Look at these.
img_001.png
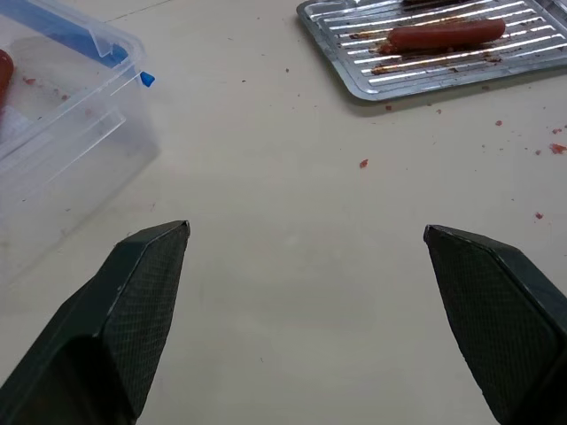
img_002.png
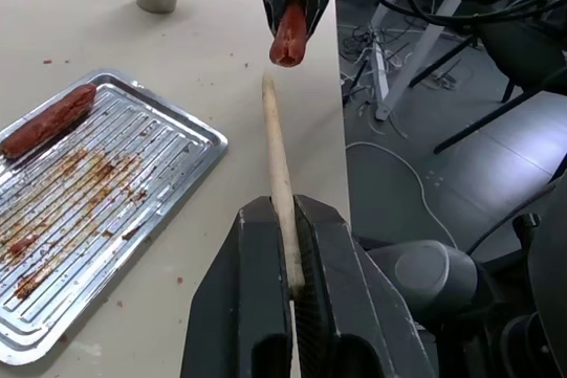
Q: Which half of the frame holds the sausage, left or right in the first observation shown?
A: right
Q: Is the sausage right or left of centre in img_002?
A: left
